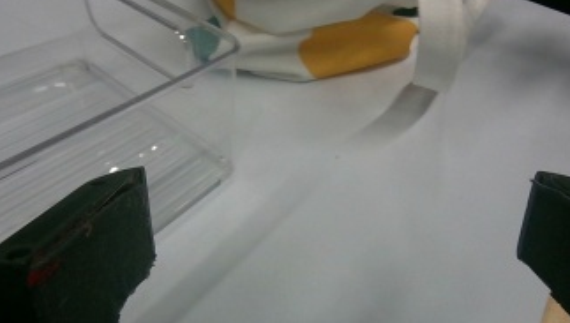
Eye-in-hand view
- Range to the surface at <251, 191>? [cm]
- around 21.0 cm
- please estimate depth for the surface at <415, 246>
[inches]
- around 7.7 in
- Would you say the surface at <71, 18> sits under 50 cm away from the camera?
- yes
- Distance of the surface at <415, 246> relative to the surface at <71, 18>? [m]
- around 0.311 m
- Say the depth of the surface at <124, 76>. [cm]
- around 26.9 cm
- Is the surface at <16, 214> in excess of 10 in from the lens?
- no
